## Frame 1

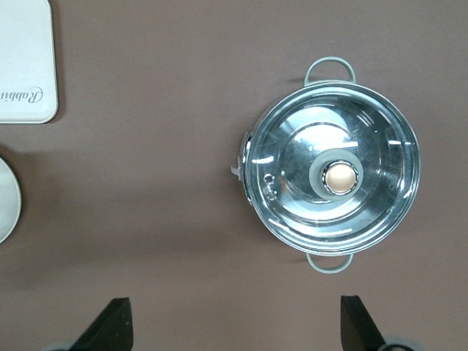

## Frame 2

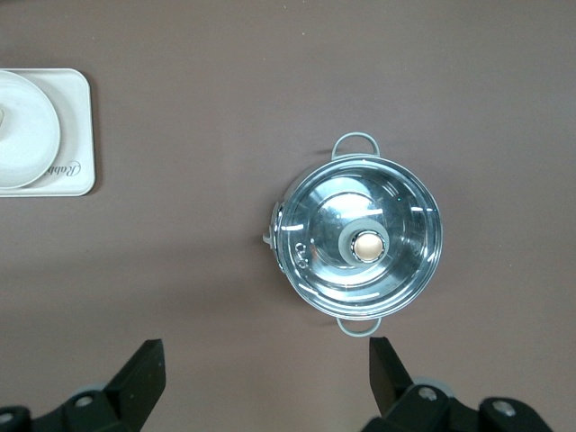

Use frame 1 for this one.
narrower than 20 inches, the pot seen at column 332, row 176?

Yes.

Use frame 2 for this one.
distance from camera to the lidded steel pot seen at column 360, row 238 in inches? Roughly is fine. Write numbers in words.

Eighteen inches.

